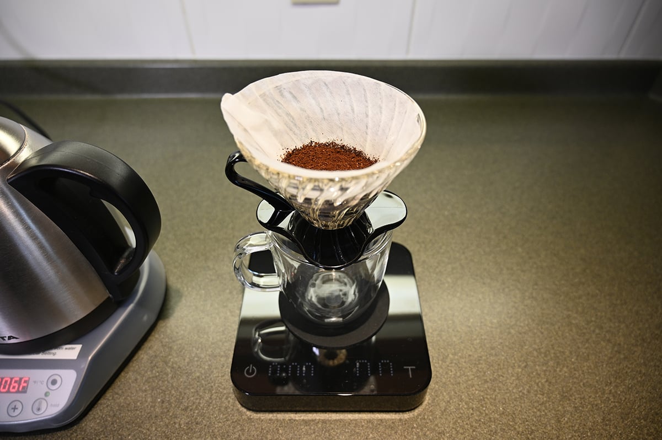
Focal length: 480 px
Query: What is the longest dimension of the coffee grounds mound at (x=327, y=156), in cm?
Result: 5.7 cm
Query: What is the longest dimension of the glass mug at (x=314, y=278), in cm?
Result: 11.8 cm
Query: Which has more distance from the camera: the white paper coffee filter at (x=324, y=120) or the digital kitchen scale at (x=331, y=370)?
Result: the digital kitchen scale
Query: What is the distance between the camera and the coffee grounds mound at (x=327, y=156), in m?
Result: 0.294 m
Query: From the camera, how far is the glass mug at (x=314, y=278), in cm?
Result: 40.1 cm
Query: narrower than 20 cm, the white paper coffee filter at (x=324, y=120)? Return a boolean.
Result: true
